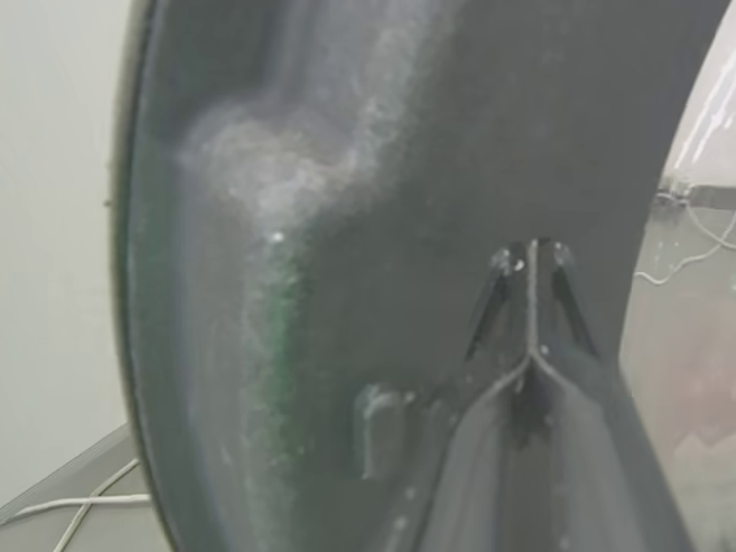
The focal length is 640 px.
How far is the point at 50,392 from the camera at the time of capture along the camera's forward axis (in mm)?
964

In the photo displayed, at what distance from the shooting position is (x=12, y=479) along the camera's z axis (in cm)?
97.6

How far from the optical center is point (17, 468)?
975 mm

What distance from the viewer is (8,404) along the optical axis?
3.070 feet

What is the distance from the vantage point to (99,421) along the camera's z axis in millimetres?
1022

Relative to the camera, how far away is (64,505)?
1.023 meters

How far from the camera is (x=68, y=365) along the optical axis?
0.959 m
